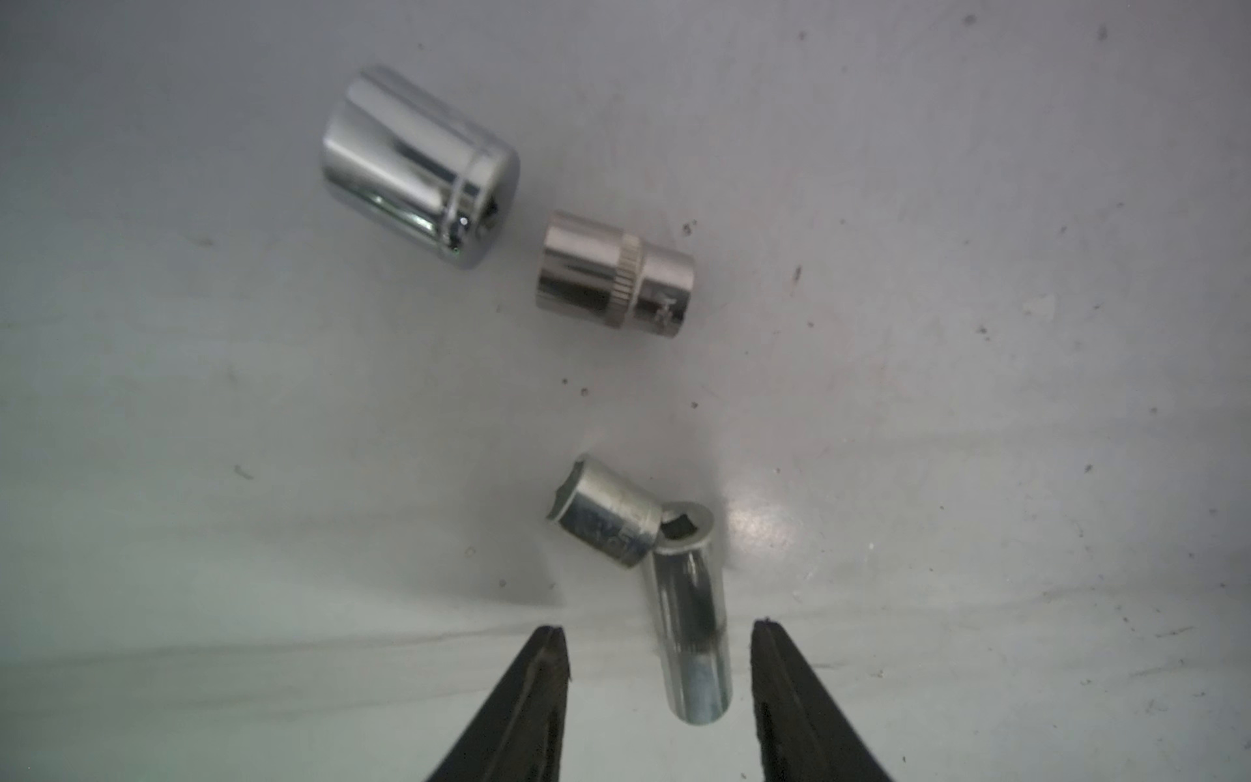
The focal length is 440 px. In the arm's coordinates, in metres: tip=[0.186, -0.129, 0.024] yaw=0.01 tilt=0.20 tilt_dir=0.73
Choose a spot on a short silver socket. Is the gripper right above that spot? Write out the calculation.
Short silver socket: at (606, 511)
Spot straight below the gripper: (630, 584)
Gap right in the picture ~ -0.007 m
Gap up in the picture ~ 0.027 m
Picture right, in the arm's axes = (cos(yaw), sin(yaw)) = (cos(0.01), sin(0.01)) = (1.000, 0.010)
Picture up, in the arm's axes = (-sin(yaw), cos(yaw)) = (-0.010, 1.000)
Move = gap right * picture right + gap up * picture up = -0.007 * (1.000, 0.010) + 0.027 * (-0.010, 1.000) = (-0.007, 0.027) m
Target = tip + move = (0.186, -0.129) + (-0.007, 0.027) = (0.179, -0.102) m
Distance to move = sqrt((-0.007)**2 + 0.027**2) = 0.028 m
Lined up (within 0.02 m)? 0.028 >= 0.02, so no
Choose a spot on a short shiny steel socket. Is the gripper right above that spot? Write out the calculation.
Short shiny steel socket: at (414, 167)
Spot straight below the gripper: (630, 584)
Gap right in the picture ~ -0.033 m
Gap up in the picture ~ 0.086 m
Picture right, in the arm's axes = (cos(yaw), sin(yaw)) = (cos(0.01), sin(0.01)) = (1.000, 0.010)
Picture up, in the arm's axes = (-sin(yaw), cos(yaw)) = (-0.010, 1.000)
Move = gap right * picture right + gap up * picture up = -0.033 * (1.000, 0.010) + 0.086 * (-0.010, 1.000) = (-0.034, 0.086) m
Target = tip + move = (0.186, -0.129) + (-0.034, 0.086) = (0.152, -0.043) m
Distance to move = sqrt((-0.034)**2 + 0.086**2) = 0.092 m
Lined up (within 0.02 m)? 0.092 >= 0.02, so no
